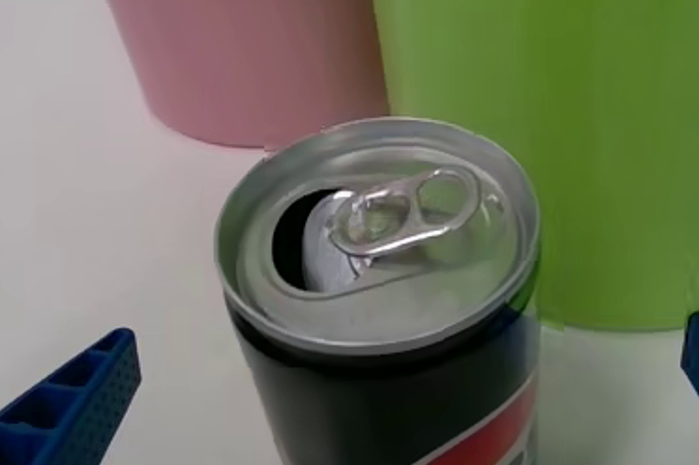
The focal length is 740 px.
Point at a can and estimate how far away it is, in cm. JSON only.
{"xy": [386, 390], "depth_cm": 10.2}
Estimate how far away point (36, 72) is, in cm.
38.3
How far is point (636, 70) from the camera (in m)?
0.165
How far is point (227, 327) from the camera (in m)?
0.233
